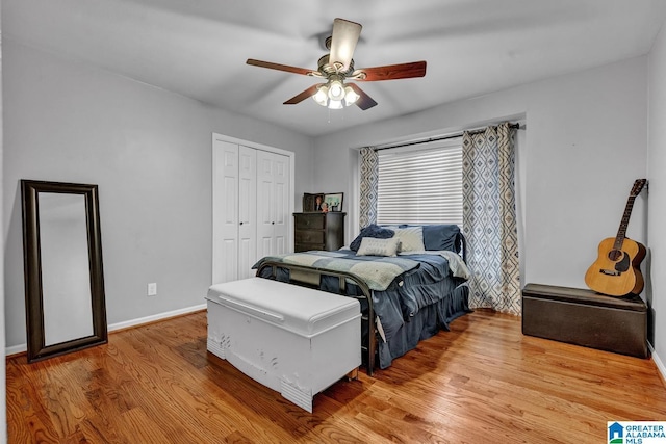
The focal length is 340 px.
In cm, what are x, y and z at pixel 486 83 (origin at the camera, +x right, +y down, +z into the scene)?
(153, -138, 339)

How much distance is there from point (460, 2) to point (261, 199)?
3.14 m

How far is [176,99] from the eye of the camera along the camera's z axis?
3611mm

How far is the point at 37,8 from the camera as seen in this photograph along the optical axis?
2277mm

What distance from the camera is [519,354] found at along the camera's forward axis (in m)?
2.68

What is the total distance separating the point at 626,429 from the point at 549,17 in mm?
2599

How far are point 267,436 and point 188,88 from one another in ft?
10.6

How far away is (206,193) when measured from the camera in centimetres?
392

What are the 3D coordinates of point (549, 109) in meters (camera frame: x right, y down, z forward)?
(2.11, -1.09, 3.30)

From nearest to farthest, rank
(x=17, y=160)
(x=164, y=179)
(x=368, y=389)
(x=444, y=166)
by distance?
1. (x=368, y=389)
2. (x=17, y=160)
3. (x=164, y=179)
4. (x=444, y=166)

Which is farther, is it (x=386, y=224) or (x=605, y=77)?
(x=386, y=224)

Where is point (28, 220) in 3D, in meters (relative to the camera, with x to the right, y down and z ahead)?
(-2.35, -0.01, 2.62)

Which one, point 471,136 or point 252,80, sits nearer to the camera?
point 252,80

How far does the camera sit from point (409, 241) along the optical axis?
12.5 feet

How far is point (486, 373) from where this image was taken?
236cm

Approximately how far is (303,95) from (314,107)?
1.21m

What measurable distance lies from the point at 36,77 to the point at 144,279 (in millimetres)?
1923

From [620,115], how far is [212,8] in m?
3.43

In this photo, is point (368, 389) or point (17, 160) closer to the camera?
point (368, 389)

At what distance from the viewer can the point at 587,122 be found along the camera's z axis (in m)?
3.12

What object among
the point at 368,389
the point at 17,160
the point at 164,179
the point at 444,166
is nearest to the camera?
the point at 368,389

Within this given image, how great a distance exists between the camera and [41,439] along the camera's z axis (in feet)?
5.65

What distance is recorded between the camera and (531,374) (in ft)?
7.70
